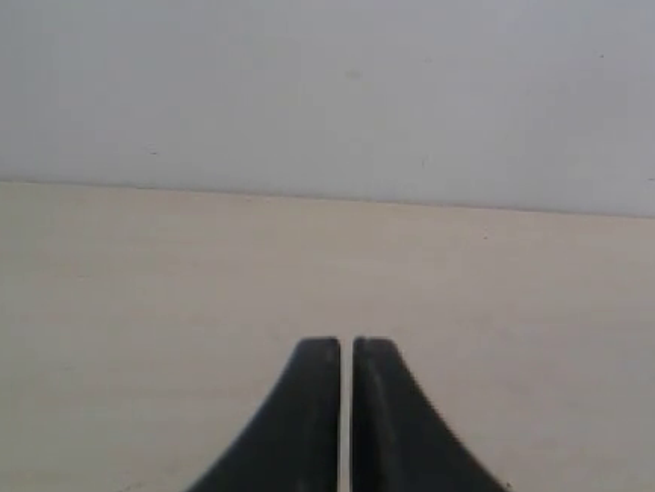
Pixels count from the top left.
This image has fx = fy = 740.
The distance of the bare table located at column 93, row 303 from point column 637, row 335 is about 40.1 centimetres.
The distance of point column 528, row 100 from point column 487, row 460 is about 37.9 centimetres.
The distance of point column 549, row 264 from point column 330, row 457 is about 60.3 centimetres.
